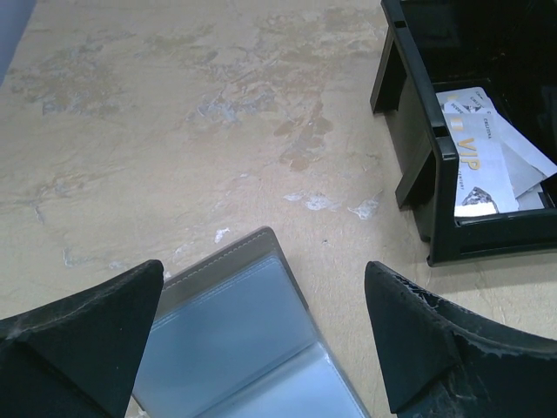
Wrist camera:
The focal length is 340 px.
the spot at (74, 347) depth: 3.3 in
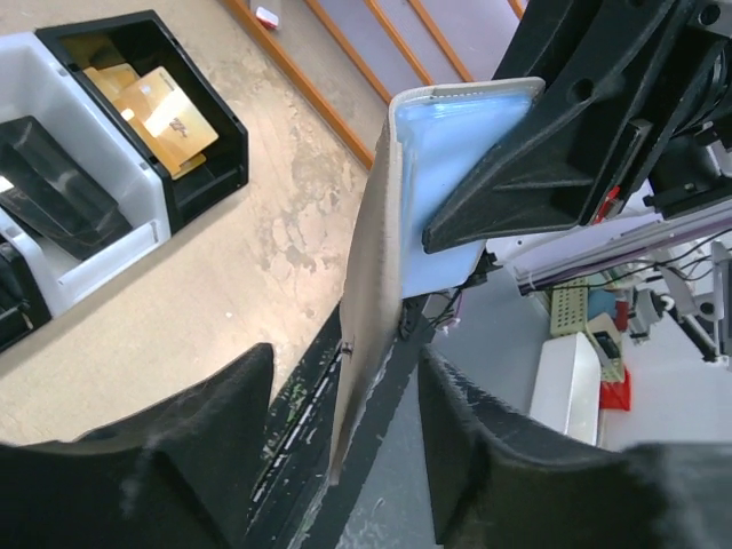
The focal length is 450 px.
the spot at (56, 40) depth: 13.7 in
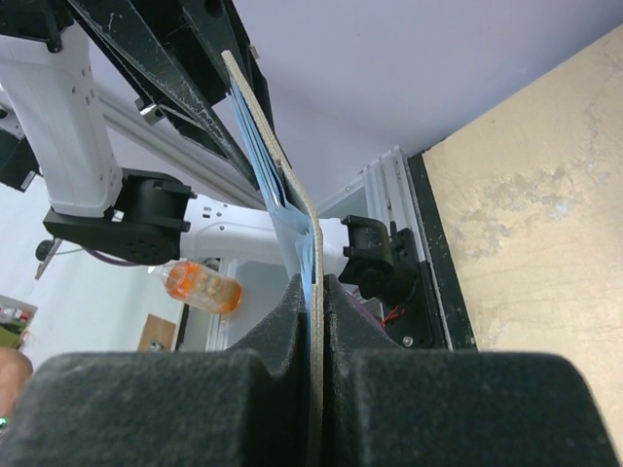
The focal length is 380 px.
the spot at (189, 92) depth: 7.1 in
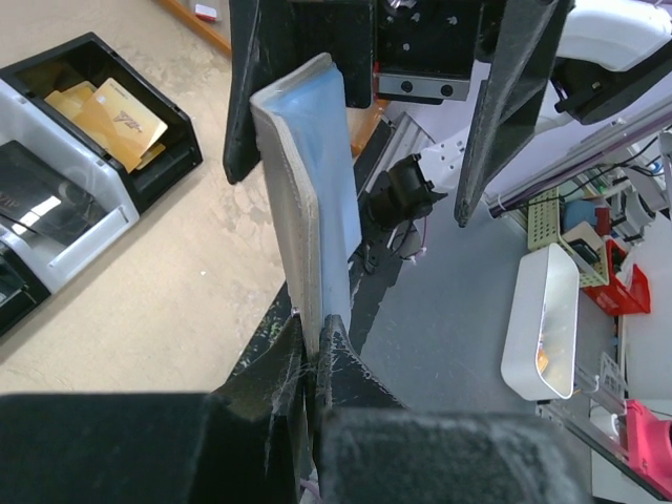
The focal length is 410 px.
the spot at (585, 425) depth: 32.0 in
